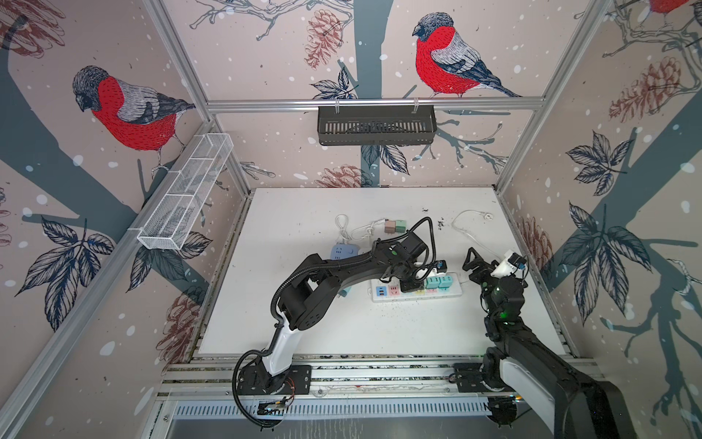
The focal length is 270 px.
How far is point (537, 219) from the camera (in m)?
1.004
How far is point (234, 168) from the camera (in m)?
1.150
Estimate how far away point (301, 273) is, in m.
0.474
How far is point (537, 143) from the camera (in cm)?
101.2
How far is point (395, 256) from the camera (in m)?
0.676
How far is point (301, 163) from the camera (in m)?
1.180
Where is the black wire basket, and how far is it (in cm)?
(359, 126), 107.6 cm
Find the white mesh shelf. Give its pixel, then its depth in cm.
(207, 152), 92.6 cm
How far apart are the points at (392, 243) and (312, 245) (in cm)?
41.4
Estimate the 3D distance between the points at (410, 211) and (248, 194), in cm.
76.0
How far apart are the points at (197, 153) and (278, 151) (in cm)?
31.8
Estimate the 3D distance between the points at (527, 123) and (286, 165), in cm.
98.8
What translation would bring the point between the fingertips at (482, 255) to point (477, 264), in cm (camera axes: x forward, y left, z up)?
-8.5, 5.2, -1.2
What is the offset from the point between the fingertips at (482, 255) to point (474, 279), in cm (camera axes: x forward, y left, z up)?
-7.1, 5.5, -5.9
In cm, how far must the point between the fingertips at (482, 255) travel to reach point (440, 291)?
18.1
